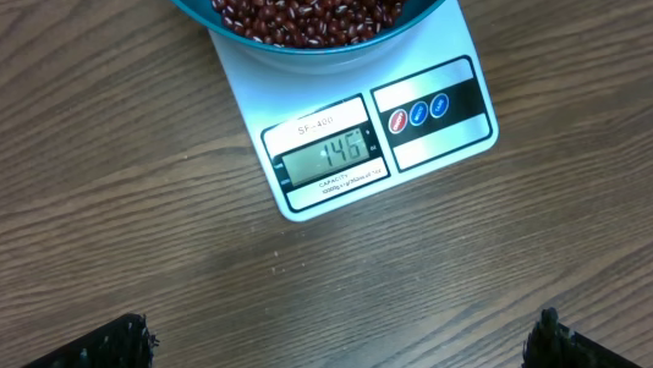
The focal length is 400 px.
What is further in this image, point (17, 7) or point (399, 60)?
point (17, 7)

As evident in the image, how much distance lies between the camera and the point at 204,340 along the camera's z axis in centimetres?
26.7

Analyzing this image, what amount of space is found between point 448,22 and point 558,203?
0.480 ft

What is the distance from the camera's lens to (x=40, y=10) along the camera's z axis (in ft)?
0.882

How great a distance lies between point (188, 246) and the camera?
0.268m

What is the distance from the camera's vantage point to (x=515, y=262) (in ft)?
0.889

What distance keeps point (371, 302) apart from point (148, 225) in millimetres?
158

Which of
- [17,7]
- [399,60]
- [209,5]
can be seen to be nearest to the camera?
[209,5]

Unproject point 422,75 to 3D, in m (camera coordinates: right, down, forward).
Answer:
(0.061, -0.068, 0.250)

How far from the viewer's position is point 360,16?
0.704 feet

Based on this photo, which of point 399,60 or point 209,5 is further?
point 399,60

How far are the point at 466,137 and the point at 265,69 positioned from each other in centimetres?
13.4

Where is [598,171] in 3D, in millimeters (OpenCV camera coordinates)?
(194, -9, 273)

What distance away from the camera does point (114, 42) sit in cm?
26.9

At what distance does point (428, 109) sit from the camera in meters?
0.252

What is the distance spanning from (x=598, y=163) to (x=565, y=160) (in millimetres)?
25

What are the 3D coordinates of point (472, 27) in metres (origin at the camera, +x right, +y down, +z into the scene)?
(0.101, -0.108, 0.273)

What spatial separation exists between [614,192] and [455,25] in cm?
16.6

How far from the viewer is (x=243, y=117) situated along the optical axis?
9.75 inches

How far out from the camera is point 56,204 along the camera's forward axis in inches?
10.50

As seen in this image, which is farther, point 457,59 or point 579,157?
point 579,157

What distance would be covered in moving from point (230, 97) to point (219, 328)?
155mm

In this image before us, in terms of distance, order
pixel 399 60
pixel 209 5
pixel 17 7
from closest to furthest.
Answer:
pixel 209 5 → pixel 399 60 → pixel 17 7
